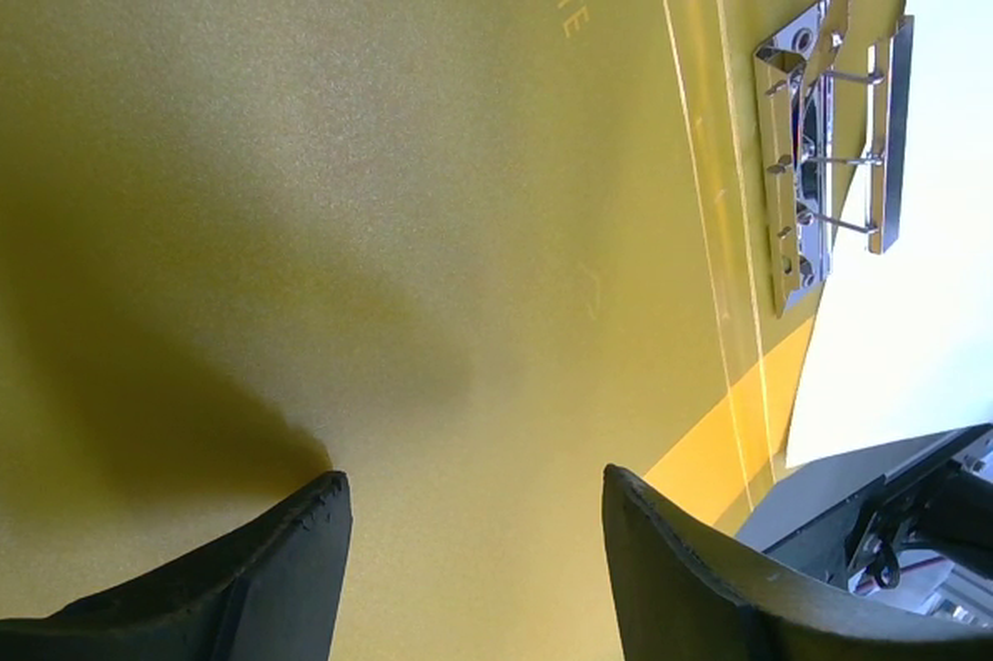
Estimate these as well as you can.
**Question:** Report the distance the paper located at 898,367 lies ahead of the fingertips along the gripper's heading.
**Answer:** 14.0 cm.

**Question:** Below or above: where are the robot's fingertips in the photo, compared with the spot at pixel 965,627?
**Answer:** Above.

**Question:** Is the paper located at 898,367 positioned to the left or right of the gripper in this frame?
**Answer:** Right.

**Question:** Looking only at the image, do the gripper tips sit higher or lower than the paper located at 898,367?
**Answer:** Lower.

